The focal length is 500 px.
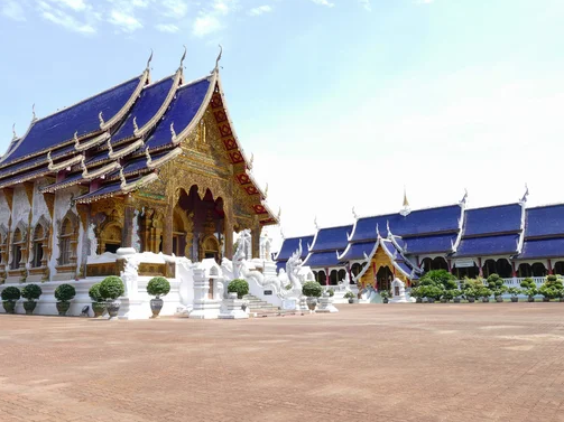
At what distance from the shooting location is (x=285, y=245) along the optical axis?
5269 centimetres

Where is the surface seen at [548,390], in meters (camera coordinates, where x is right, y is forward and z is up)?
(2.34, 4.46, -1.58)

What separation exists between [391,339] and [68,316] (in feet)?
43.0

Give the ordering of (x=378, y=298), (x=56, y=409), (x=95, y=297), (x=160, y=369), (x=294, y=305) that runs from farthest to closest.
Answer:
(x=378, y=298), (x=294, y=305), (x=95, y=297), (x=160, y=369), (x=56, y=409)

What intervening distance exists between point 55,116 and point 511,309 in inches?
998

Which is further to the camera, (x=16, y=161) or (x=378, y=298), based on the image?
(x=378, y=298)

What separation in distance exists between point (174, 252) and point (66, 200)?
5.41 meters

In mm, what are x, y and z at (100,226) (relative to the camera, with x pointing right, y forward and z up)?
(-6846, 18519, -592)

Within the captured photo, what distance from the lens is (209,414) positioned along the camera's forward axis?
366 centimetres

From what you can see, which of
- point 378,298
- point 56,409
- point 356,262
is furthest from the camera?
point 356,262

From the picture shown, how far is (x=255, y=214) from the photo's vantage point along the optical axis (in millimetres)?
23858

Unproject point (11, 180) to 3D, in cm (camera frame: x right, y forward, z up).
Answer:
(-1228, 2220, 138)

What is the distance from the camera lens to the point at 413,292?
102 feet

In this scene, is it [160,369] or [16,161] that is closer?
[160,369]

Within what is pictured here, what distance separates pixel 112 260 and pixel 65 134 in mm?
9745

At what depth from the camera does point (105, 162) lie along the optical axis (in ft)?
62.7

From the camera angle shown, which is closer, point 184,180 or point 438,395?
point 438,395

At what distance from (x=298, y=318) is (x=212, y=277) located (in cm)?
304

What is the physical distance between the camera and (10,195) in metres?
22.6

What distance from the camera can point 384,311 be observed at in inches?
774

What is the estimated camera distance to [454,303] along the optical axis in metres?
27.6

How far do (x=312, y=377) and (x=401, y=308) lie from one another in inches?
737

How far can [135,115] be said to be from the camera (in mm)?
22276
